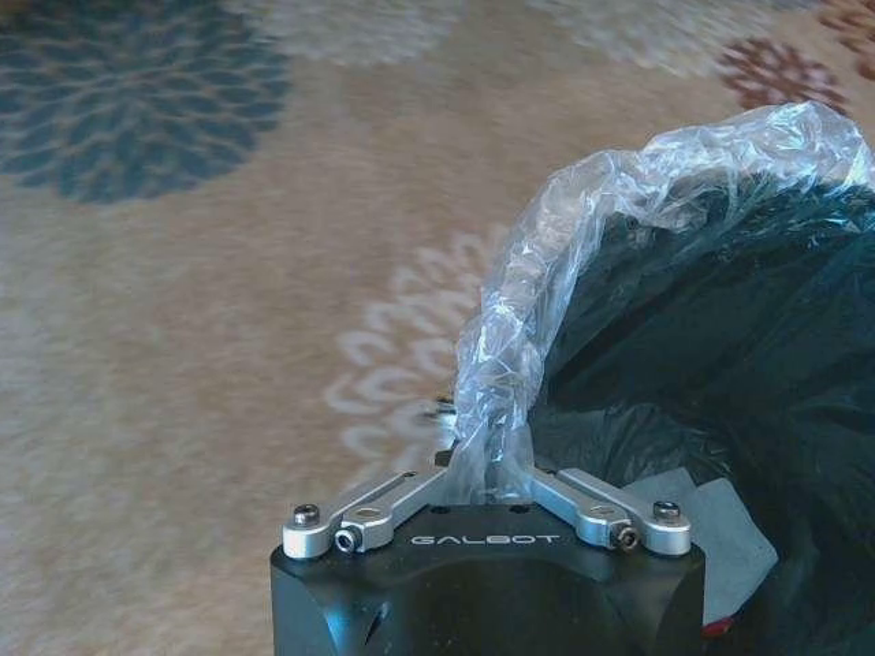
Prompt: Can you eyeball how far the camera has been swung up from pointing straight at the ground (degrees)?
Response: 27

